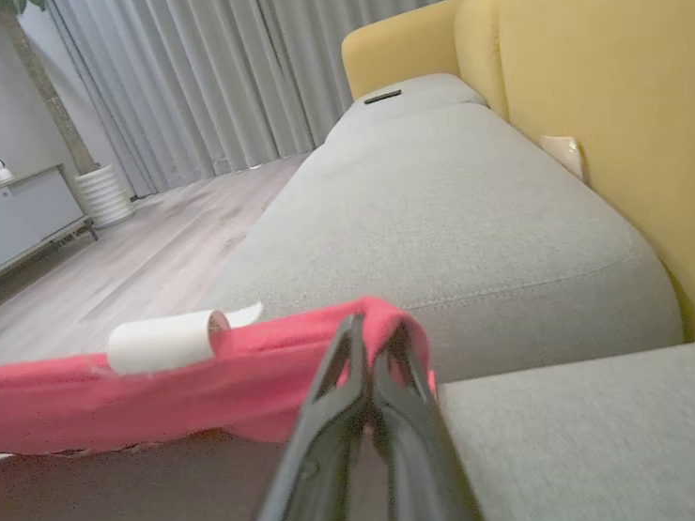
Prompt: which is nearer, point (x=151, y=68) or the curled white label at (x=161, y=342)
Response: The curled white label at (x=161, y=342) is nearer the lens.

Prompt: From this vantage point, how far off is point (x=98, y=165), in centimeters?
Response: Close to 339.1 centimeters.

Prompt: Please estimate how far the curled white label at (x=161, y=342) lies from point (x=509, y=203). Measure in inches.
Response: Looks like 18.6 inches.

